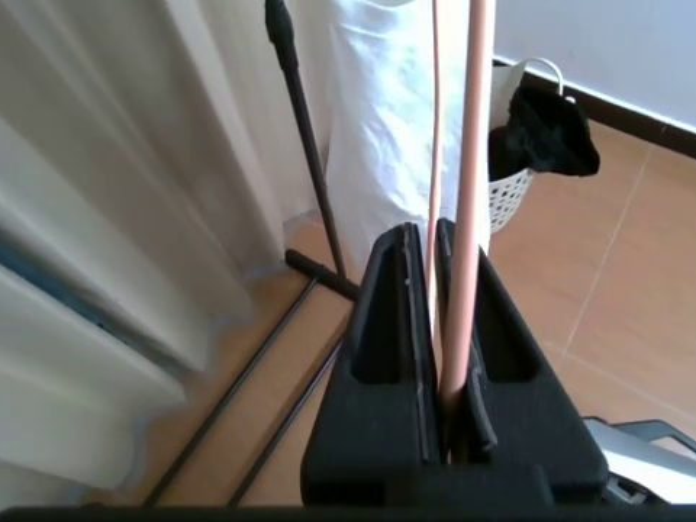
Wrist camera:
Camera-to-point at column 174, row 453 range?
Its depth is about 1.140 m.
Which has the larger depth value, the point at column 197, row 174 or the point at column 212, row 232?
The point at column 212, row 232 sits farther back.
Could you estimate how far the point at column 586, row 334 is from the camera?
Somewhere near 1.172 m.
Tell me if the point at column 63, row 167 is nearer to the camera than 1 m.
Yes
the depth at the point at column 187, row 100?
Somewhere near 0.821 m.
